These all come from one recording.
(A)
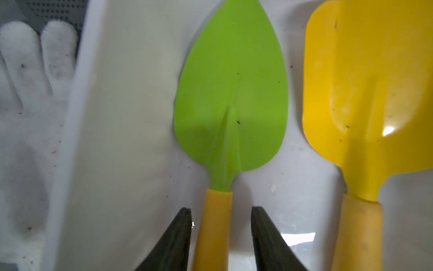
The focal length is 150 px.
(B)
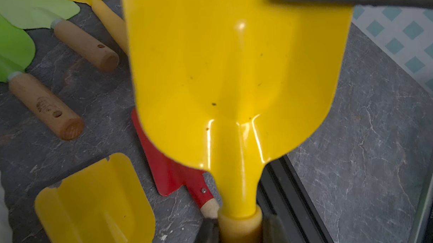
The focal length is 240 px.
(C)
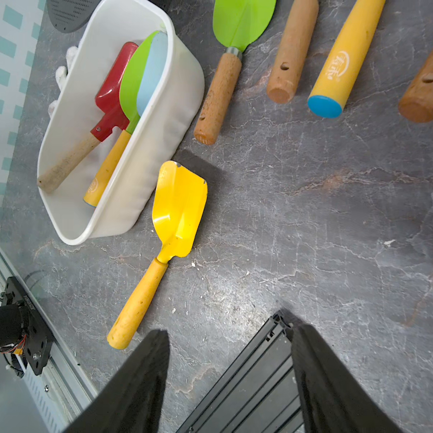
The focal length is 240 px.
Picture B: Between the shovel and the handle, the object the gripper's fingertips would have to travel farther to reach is the handle.
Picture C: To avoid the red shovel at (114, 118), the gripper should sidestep right.
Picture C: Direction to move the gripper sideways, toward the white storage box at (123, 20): left.
